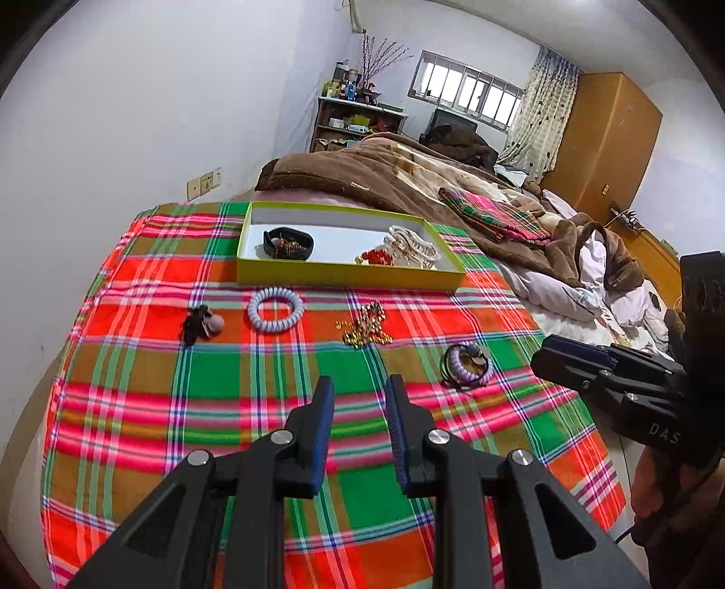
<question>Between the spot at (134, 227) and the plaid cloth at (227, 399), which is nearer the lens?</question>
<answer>plaid cloth at (227, 399)</answer>
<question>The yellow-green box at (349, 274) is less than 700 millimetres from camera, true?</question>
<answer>Yes.</answer>
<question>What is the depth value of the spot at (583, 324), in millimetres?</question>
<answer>620</answer>
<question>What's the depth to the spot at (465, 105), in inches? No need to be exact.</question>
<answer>77</answer>
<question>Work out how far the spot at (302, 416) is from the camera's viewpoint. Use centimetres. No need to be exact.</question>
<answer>9</answer>
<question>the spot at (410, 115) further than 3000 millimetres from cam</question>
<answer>No.</answer>
